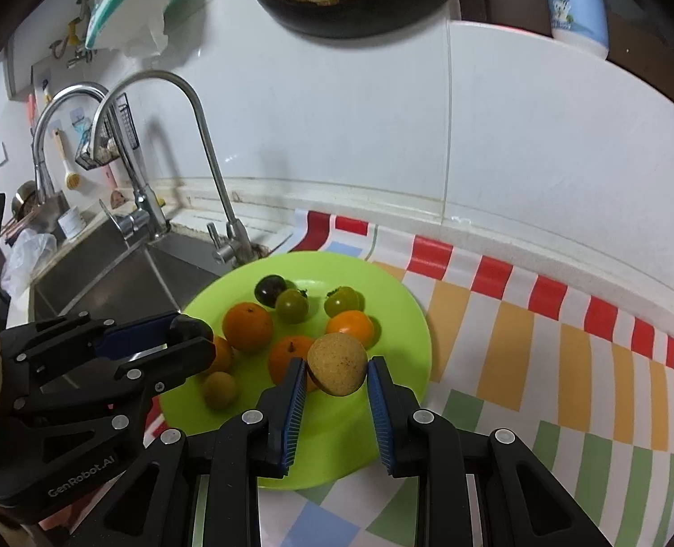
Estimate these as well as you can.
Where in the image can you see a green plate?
(404, 322)

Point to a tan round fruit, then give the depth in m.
(337, 370), 0.109 metres

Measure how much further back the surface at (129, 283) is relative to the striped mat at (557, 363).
0.190 metres

